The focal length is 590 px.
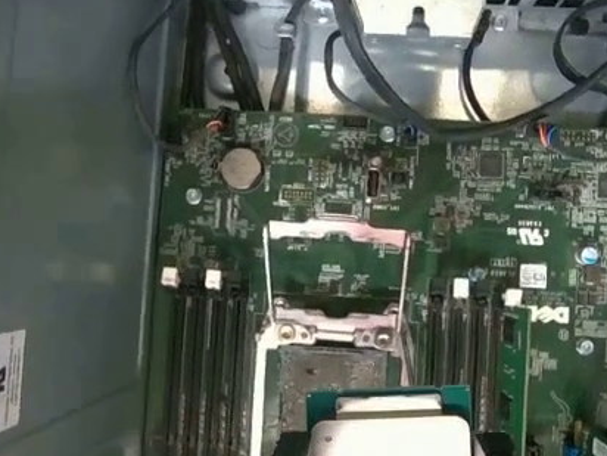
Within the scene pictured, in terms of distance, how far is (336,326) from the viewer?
0.902 feet

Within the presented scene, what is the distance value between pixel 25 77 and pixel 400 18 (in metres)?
0.126

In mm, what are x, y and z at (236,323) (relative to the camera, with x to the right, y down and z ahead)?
(-32, 46, 287)

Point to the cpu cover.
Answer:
[335,230]

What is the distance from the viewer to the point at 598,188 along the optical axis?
0.273 meters

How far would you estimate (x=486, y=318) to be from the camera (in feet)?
0.898

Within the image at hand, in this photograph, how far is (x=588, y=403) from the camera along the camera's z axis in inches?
10.53

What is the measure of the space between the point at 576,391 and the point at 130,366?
8.32 inches

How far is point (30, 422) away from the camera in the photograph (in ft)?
0.661

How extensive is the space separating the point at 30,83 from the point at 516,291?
206 millimetres

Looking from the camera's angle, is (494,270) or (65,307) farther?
(494,270)

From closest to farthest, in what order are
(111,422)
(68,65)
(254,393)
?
(68,65) → (111,422) → (254,393)

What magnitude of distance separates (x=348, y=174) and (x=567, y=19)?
0.129m

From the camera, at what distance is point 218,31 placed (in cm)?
30.7

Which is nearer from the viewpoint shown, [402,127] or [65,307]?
[65,307]

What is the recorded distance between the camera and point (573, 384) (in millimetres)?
269

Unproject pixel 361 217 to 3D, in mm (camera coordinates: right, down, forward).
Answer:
(29, -5, 288)

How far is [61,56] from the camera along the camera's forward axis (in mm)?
210
